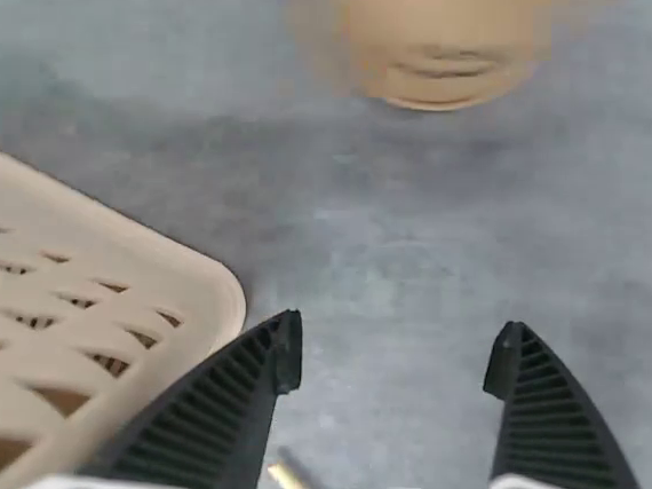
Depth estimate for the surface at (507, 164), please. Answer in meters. 0.168 m
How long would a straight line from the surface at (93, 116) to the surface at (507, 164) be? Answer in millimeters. 139 mm
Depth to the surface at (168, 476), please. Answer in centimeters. 8.2 cm
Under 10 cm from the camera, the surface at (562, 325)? no
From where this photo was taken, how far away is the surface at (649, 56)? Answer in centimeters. 16.2 cm
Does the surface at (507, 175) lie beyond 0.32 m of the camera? no
